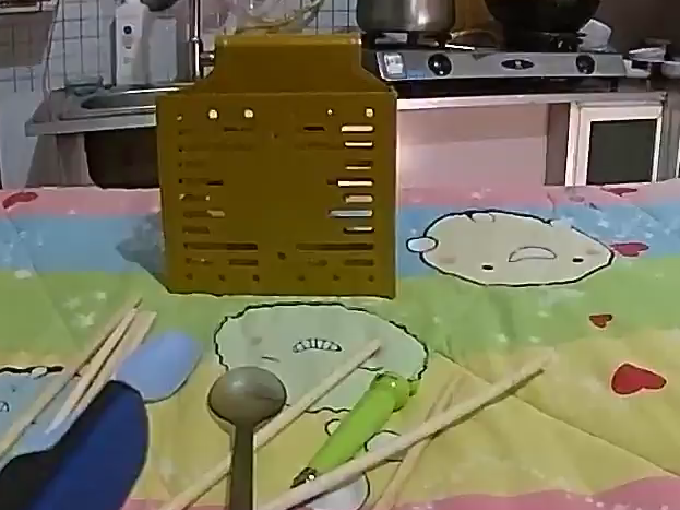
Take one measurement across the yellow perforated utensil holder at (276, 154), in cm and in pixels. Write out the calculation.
Real span ≈ 15.0 cm
Opposite edges: (158, 165), (394, 165)
Apparent span = 394 - 158 = 236 px
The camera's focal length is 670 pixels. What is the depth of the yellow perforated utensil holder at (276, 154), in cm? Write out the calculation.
Depth = focal length * real span / apparent span = 670 * 15.0 / 236 = 42.6 cm
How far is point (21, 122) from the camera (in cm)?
154.7
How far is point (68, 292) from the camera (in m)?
0.399
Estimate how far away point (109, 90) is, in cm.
146.7
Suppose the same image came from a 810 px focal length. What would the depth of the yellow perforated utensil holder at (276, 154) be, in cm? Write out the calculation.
Depth = focal length * real span / apparent span = 810 * 15.0 / 236 = 51.5 cm
